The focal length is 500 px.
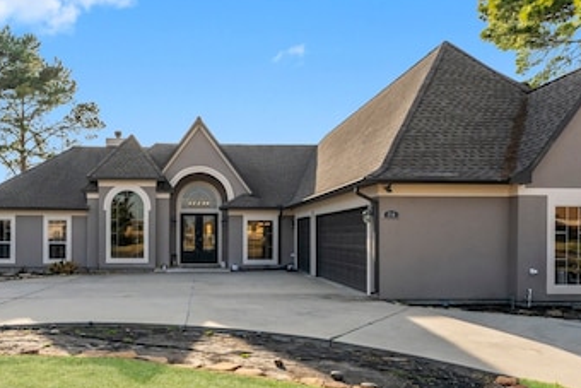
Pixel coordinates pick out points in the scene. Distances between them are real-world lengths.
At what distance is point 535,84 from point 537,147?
807 cm

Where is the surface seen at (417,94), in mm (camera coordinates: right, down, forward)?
(3342, -2634, 14467)

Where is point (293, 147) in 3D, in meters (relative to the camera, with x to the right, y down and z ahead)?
(-0.01, -2.23, 25.51)

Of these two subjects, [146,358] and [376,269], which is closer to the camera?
[146,358]

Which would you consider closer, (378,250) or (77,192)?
(378,250)

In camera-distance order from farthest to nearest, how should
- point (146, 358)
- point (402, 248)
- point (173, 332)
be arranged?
point (402, 248) → point (173, 332) → point (146, 358)

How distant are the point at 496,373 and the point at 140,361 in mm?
4284

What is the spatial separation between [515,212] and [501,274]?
148 centimetres

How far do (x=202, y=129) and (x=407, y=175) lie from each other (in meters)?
11.7

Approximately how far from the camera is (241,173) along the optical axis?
23.2 m

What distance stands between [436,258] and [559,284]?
273 cm

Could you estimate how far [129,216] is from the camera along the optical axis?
19.8 meters

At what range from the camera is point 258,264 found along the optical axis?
2131cm

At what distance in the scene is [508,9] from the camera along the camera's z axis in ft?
58.6

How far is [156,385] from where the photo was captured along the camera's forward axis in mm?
4894

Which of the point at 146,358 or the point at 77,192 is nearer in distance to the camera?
the point at 146,358

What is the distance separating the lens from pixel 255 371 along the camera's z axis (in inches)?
226

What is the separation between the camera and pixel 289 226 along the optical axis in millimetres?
22055

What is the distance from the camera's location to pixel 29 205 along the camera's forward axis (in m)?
19.6

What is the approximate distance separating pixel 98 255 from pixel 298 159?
10.4 m

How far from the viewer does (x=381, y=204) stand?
12.4m

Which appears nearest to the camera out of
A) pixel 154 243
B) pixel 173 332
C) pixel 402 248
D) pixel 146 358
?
pixel 146 358

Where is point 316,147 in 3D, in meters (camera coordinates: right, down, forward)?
(1.14, -2.17, 25.04)
